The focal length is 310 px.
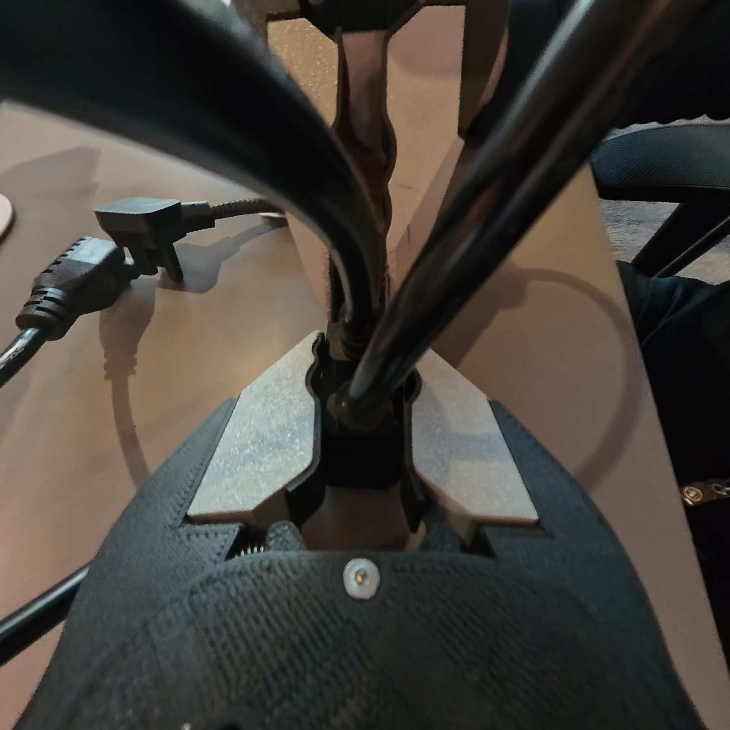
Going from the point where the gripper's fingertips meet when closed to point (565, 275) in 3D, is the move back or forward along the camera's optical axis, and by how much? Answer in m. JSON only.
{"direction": "forward", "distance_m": 0.036}

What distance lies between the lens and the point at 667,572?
134 mm

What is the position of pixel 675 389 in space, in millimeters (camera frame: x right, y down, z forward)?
(269, 21, 265)

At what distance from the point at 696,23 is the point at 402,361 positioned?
313mm

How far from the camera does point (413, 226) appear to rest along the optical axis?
0.342 feet

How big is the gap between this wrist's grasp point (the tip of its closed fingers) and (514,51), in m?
0.20

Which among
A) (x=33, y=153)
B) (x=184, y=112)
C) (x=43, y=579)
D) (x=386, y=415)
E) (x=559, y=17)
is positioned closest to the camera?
(x=184, y=112)

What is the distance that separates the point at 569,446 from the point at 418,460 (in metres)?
0.12

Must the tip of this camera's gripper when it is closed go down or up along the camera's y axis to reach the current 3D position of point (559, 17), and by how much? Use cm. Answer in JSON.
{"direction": "up", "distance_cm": 19.0}

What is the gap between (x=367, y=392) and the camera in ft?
0.25

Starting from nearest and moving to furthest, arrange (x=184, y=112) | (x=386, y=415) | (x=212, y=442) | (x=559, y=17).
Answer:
(x=184, y=112) → (x=212, y=442) → (x=386, y=415) → (x=559, y=17)

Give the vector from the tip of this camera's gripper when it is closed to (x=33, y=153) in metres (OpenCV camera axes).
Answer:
(-0.253, -0.147, 0.081)

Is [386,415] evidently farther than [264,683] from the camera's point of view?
Yes

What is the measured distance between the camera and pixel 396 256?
4.18 inches

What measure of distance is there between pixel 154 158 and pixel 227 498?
279mm

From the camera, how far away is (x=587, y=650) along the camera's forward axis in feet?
0.14

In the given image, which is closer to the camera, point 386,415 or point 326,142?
point 326,142

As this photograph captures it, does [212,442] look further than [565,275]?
No

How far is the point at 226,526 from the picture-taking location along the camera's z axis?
61mm

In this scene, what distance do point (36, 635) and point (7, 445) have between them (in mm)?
140

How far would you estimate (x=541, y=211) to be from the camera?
0.04 m

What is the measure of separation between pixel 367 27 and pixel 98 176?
226 mm

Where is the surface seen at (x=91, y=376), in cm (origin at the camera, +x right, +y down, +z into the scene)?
(-15.2, 0.7, 17.0)

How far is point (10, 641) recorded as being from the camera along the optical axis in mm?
66

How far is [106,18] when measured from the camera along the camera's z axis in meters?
0.03

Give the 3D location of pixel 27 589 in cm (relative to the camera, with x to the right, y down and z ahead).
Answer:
(-14.8, 9.9, 13.4)

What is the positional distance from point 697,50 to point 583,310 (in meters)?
0.19
